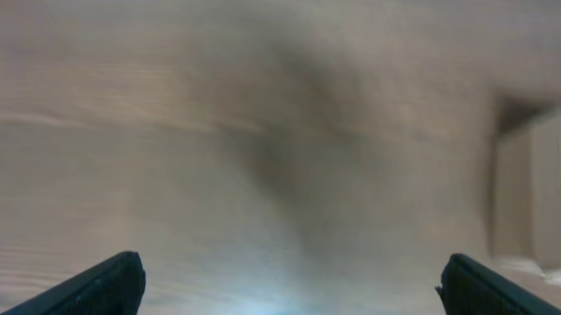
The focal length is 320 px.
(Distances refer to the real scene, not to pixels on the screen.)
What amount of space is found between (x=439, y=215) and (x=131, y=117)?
1.193 feet

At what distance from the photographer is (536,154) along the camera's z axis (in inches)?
11.16

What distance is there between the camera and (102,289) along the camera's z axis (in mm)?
81

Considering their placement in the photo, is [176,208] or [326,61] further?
[326,61]

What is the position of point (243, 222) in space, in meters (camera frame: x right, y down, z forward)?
(-0.039, 0.069, 0.343)

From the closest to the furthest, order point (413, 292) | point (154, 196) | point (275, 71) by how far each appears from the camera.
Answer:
point (413, 292), point (154, 196), point (275, 71)

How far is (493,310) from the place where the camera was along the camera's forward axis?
73 mm

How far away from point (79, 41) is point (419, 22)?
43.4 cm

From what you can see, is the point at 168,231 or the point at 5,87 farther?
the point at 5,87

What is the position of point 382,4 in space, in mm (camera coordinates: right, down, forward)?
(133, -200, 413)

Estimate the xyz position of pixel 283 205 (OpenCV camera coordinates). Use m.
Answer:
(0.004, 0.052, 0.346)

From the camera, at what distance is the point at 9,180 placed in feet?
1.19

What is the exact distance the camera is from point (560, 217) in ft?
0.81

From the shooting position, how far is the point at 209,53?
400 millimetres

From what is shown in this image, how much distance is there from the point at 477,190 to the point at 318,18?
0.28 metres

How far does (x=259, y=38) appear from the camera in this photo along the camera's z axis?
0.40 metres

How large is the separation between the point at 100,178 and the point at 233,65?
200 mm

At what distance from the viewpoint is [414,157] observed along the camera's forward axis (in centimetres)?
35.6

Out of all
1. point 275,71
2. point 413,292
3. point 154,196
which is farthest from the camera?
point 275,71

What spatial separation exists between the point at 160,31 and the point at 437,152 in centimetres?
36.9

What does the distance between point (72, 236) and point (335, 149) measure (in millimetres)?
298

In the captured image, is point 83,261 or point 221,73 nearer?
point 83,261

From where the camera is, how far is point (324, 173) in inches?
13.96
